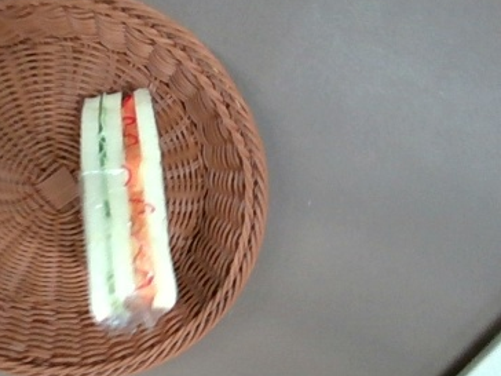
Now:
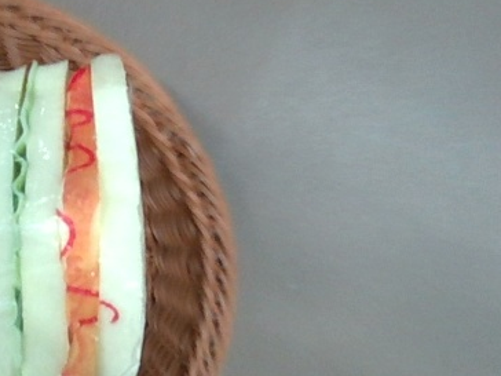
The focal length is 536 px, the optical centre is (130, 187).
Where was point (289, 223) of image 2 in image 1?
[308, 155]
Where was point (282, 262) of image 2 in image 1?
[302, 184]
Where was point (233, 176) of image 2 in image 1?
[265, 120]
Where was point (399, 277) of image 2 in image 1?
[392, 195]
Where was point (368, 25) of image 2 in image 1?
[372, 0]
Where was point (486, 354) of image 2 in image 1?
[457, 252]
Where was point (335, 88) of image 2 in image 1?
[345, 50]
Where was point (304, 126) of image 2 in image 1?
[321, 80]
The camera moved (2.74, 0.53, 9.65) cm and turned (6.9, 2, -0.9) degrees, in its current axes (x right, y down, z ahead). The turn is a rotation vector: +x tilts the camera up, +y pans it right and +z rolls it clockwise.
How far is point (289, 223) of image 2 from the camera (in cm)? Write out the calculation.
In image 1: (308, 155)
Lens distortion: small
With the camera's turn undone = (308, 155) rotated by (-6.9, -2, 0.9) degrees = (287, 222)
Shift in x = 287 - 289 = -2 px, too small to triangulate
Depth by eye: about 29.6 cm
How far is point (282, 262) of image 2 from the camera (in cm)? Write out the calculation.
In image 1: (302, 184)
Lens distortion: small
With the camera's turn undone = (302, 184) rotated by (-6.9, -2, 0.9) degrees = (282, 251)
Shift in y = 251 - 262 = -11 px
Pixels from centre = 251 - 187 = 64 px
Depth = (focal length * move down - pixels from centre * move ahead) / shift = (536 * 0.53 - 64 * 9.65) / (-11) = (284.08 - 617.6) / (-11) = -333.52 / (-11) = 30.3 cm
